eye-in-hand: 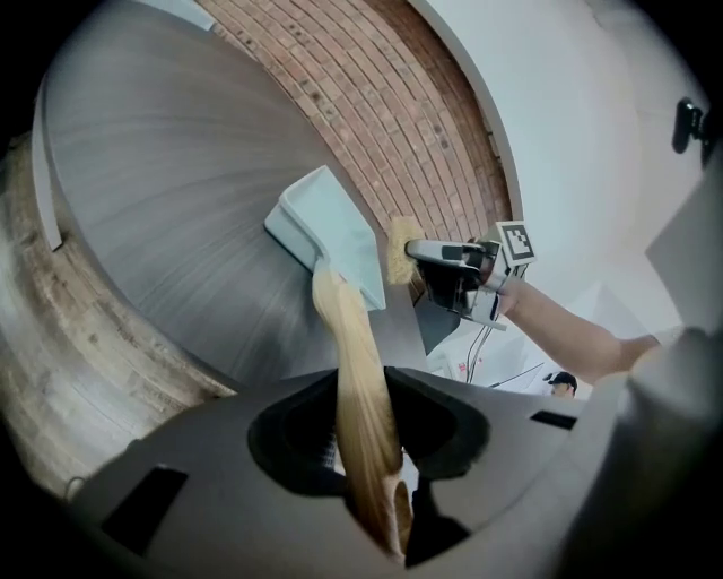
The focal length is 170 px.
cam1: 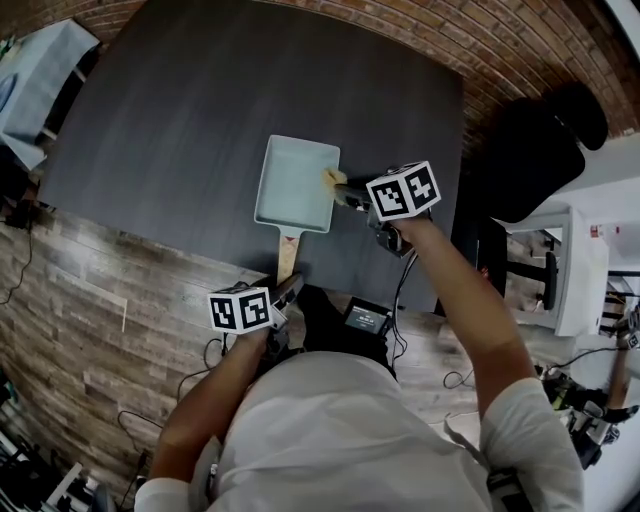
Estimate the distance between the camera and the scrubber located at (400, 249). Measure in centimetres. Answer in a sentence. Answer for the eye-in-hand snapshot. The depth is 23.5cm.
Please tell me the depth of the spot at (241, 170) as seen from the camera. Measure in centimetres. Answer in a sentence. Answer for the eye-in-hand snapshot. It's about 12.0cm away.
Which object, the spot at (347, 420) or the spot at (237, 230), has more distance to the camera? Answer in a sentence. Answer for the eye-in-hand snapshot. The spot at (237, 230), it's more distant.
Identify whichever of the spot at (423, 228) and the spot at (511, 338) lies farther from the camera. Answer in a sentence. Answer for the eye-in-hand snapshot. The spot at (511, 338) is farther.
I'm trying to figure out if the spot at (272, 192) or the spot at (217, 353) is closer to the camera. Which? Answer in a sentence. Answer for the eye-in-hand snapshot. I'd say the spot at (217, 353).
